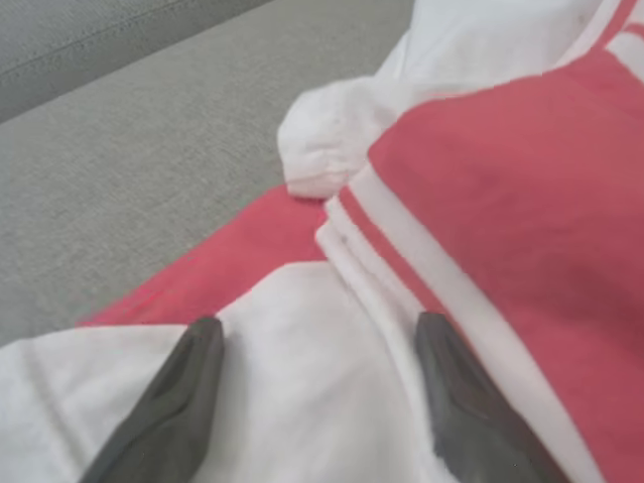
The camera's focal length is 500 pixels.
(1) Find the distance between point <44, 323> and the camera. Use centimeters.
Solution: 14.3 cm, roughly.
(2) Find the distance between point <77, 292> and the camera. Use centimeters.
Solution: 15.0 cm, roughly.
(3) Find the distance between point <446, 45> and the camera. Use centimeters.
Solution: 14.6 cm, roughly.
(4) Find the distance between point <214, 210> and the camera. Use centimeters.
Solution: 17.0 cm, roughly.
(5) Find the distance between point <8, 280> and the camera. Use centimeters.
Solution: 15.7 cm, roughly.
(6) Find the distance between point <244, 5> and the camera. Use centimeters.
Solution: 44.2 cm, roughly.
